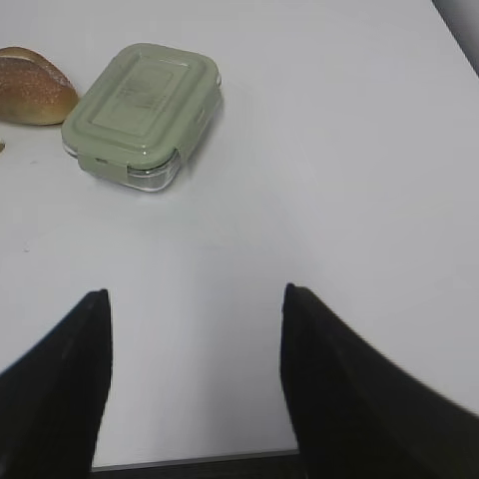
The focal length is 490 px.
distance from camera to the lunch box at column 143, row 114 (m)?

About 0.408 metres

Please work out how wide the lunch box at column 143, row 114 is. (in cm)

About 11.0 centimetres

